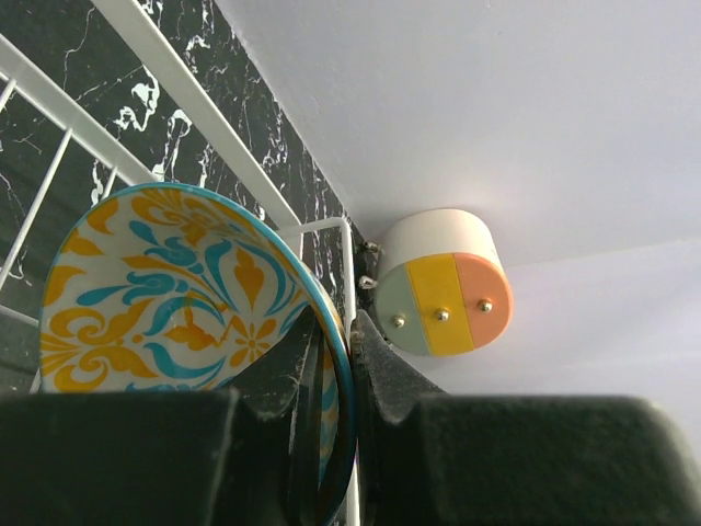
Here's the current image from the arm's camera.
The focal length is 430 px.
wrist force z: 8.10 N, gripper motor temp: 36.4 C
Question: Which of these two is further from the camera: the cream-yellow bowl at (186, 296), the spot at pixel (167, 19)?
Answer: The spot at pixel (167, 19)

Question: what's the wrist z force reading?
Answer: 8.10 N

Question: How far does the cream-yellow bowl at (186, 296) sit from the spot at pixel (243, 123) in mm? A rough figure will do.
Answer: 336 mm

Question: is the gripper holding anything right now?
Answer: Yes, its fingers are closed on the rim of a patterned dish.

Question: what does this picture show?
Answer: A gripper holding a floral-patterned dish by its rim at a white wire rack on a black marbled surface.

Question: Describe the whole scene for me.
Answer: Dark gripper fingers are pinching the rim of a white dish with a yellow and blue floral pattern, next to a white wire rack. The rack stands on a black surface with white marbling, beside a plain pale wall or panel. To the right is a round white object whose face has grey-green, yellow and orange stripes, each with a metal stud.

